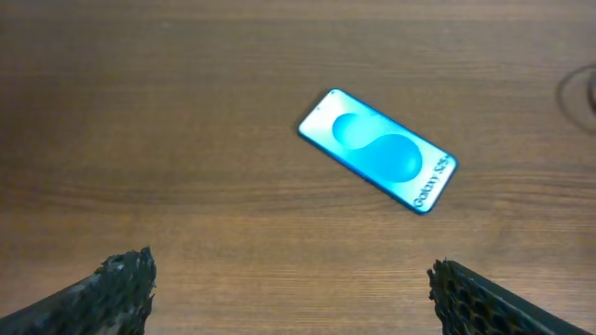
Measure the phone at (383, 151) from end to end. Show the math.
Real size: about 15.8 cm
Opposite edges: (315, 107), (442, 189)
Size in pixels = sqrt((442 - 315)^2 + (189 - 107)^2) = 151 px
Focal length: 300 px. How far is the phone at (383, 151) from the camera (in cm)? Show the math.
Distance = focal length * real size / size in pixels = 300 * 15.8 / 151 = 31.4 cm
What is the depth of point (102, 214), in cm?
29.1
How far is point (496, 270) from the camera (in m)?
0.271
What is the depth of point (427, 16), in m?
0.424
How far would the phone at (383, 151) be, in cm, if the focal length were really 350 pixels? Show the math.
Distance = focal length * real size / size in pixels = 350 * 15.8 / 151 = 36.6 cm
